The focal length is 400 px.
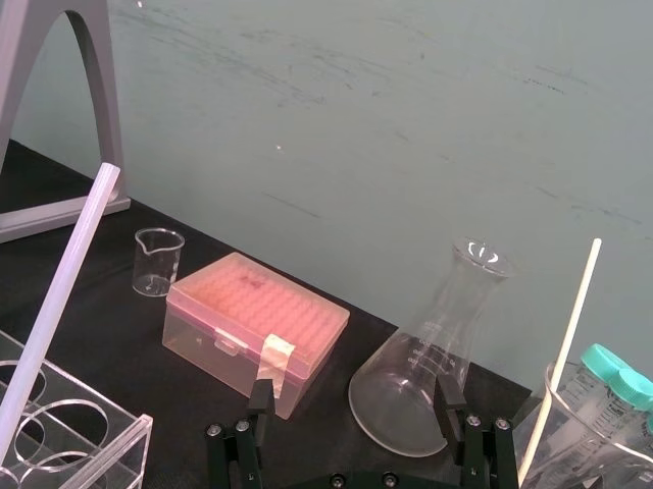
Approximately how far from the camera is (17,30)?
285 mm

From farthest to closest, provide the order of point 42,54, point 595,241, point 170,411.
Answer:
point 42,54 > point 595,241 > point 170,411

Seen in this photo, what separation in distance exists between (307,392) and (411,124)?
0.443m

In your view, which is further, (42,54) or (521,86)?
(42,54)

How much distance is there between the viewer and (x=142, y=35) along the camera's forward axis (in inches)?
27.28

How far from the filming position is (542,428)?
0.260 m

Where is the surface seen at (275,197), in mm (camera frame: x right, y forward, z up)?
(-97, 714, 96)

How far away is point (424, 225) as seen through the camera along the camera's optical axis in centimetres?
64.6

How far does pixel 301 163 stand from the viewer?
679 mm

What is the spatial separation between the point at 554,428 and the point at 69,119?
93.2cm

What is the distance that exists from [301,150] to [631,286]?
21.32 inches

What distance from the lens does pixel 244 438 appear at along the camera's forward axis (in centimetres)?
14.4

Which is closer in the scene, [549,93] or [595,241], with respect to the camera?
[595,241]

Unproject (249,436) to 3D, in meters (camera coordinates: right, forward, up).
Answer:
(-0.029, 0.145, -0.067)

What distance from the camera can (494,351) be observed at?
681 millimetres

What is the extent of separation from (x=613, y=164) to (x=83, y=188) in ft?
2.222

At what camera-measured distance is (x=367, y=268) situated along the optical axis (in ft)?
2.307

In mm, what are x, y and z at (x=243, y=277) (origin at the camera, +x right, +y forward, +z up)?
(-69, 320, -21)

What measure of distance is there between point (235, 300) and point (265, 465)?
0.111 m

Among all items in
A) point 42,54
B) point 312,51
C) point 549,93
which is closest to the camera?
point 549,93

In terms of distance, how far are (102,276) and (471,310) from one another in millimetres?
302

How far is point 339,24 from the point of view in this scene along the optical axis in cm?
58.9

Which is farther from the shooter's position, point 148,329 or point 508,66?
point 508,66
